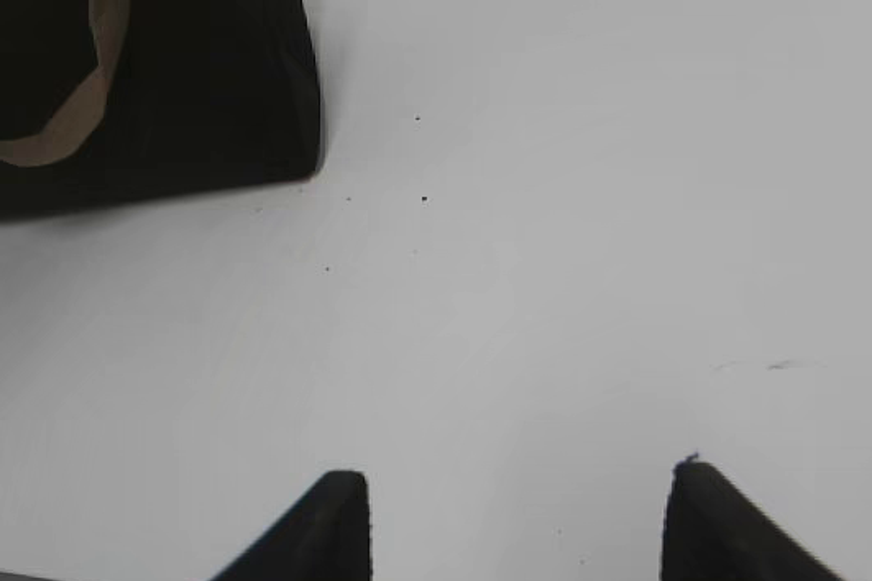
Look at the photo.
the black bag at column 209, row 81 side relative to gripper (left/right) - Left.
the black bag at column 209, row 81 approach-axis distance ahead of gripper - 28 cm.
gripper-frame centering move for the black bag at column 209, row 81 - 13 cm left and 4 cm up.
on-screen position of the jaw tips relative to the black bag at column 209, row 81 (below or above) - Below.
